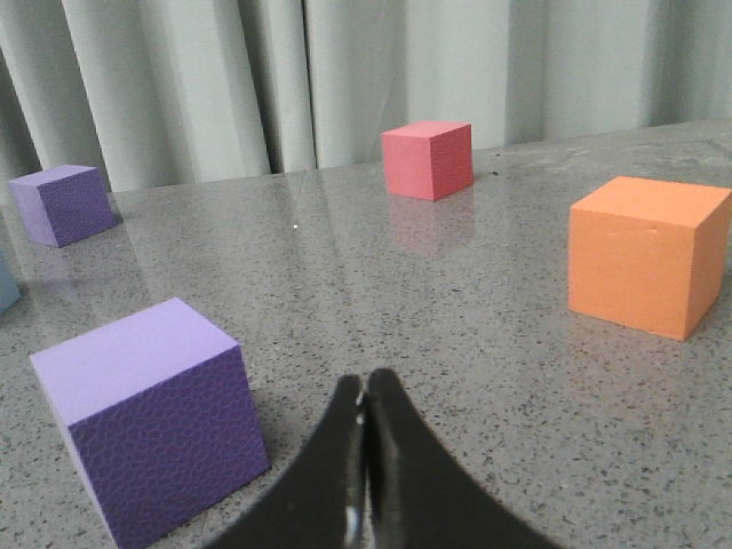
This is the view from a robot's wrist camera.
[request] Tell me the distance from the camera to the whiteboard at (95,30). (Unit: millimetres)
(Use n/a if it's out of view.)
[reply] n/a
